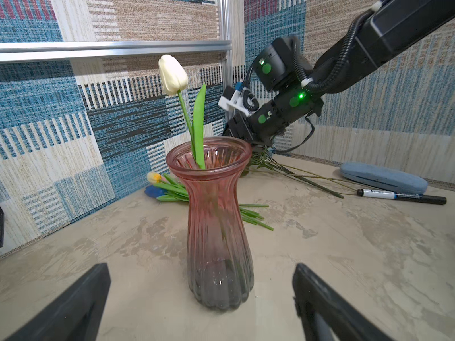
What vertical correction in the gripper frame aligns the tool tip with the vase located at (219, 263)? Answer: Down by 12.7 cm
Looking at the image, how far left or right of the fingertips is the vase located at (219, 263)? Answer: Right by 2.8 cm
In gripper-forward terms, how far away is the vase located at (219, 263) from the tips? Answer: 10.3 cm
